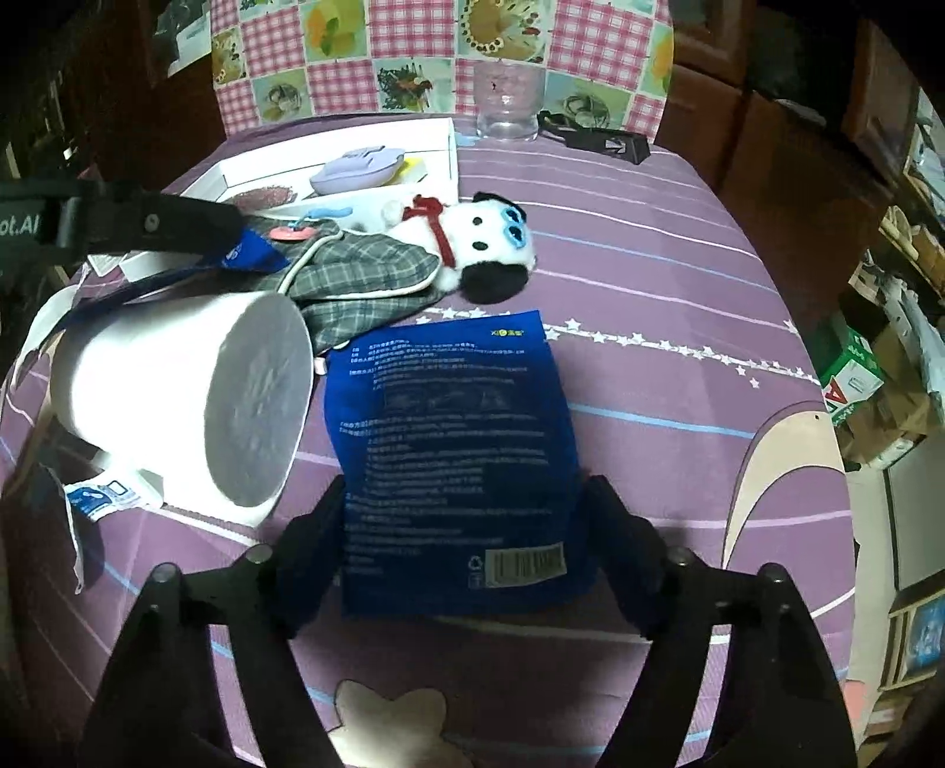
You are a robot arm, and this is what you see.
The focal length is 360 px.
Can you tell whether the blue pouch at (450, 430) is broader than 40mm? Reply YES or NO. YES
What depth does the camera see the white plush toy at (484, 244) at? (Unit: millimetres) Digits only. 159
